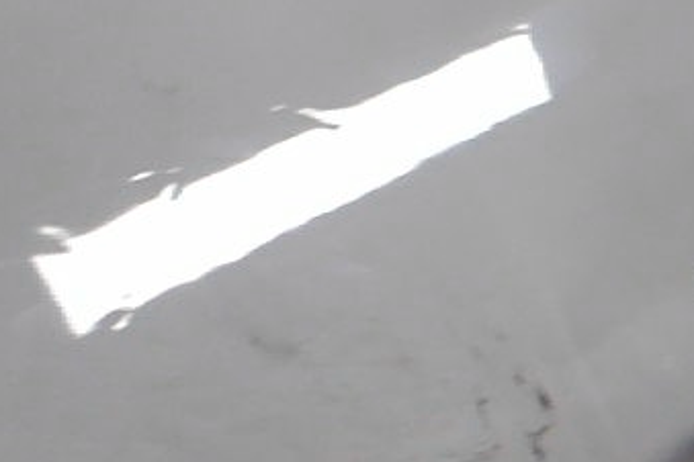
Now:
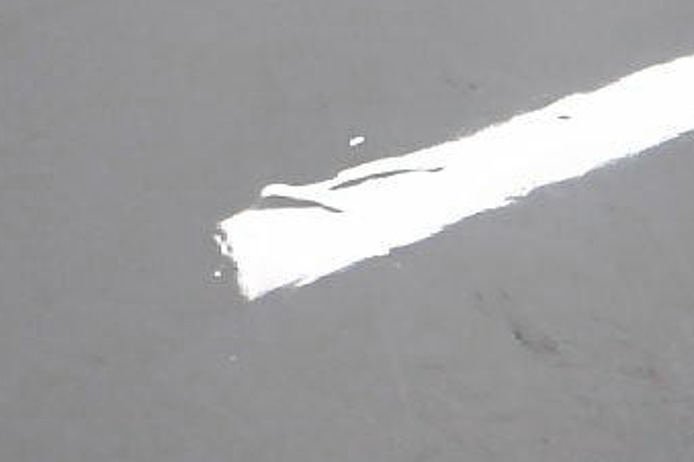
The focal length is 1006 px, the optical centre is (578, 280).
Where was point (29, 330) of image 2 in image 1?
out of view
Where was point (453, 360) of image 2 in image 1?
[187, 378]
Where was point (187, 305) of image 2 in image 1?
out of view
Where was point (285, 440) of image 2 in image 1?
out of view
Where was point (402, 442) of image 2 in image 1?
out of view
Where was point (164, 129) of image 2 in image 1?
out of view
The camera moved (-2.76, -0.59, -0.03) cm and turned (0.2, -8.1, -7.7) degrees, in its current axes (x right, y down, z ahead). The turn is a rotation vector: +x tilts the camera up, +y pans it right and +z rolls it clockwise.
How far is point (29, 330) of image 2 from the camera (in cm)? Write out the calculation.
In image 1: out of view, so can't triangulate
Depth ≈ 22.1 cm
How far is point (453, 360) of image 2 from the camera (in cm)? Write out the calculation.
In image 1: (187, 378)
Lens distortion: small
Without the rotation = (187, 378) rotated by (-0.2, 8.1, 7.7) degrees = (333, 336)
Shift in x = 333 - 453 = -120 px
Pixels from centre = 333 - 578 = -245 px
Depth = (focal length * move right - pixels from centre * move ahead) / shift = (1006 * (-2.76) - (-245) * (-0.03)) / (-120) = (-2776.56 - 7.35) / (-120) = -2783.91 / (-120) = 23.2 cm
